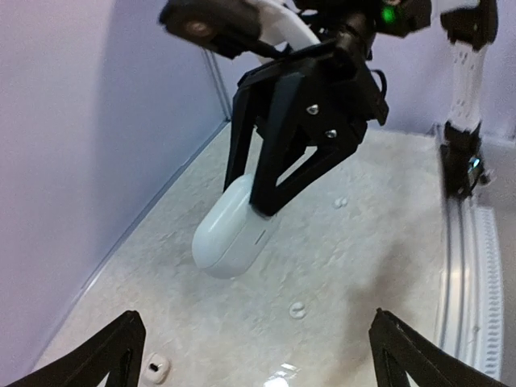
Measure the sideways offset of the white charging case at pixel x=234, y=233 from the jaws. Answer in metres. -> 0.012 metres to the left
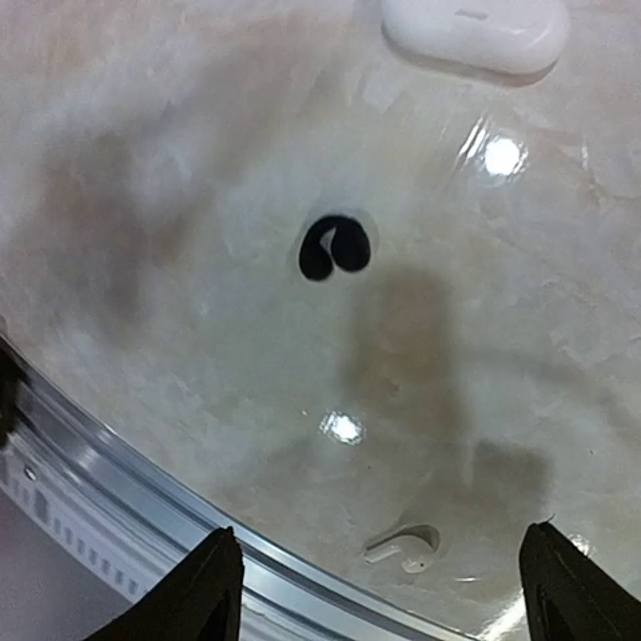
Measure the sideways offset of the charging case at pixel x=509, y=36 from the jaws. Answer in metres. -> 0.043 metres to the right
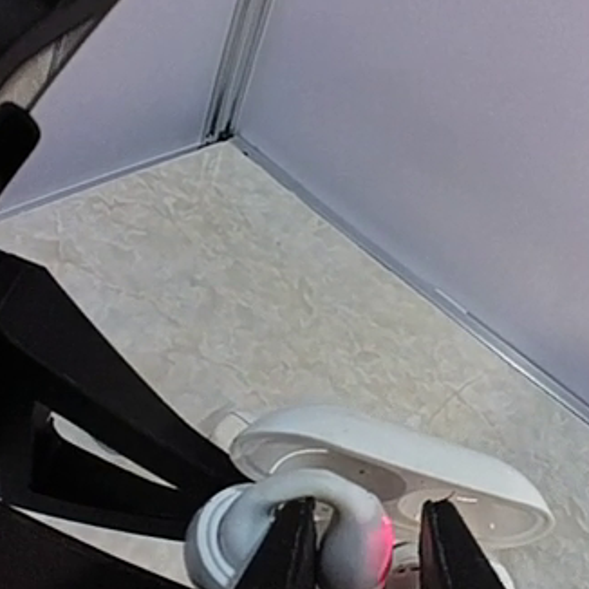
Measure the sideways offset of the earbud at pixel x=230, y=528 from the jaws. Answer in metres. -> 0.022 metres to the left
